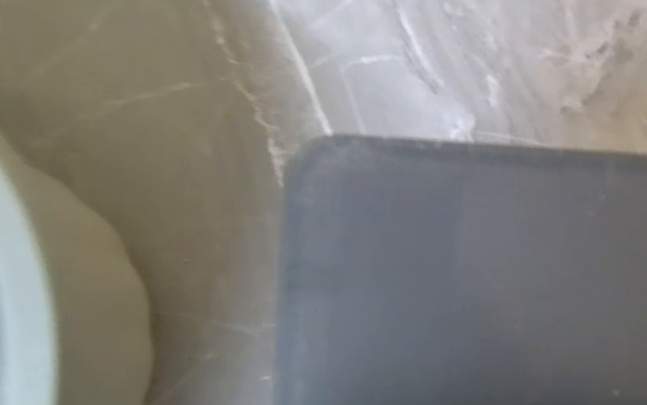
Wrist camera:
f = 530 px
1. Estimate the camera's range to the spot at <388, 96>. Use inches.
6.7 in, roughly.
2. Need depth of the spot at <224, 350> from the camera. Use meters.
0.164 m or so.
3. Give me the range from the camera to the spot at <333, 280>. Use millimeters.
It's 75 mm away.
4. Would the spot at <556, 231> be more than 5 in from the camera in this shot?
No
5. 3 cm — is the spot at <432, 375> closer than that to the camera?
No
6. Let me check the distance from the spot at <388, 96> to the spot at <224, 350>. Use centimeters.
Close to 8.5 cm.
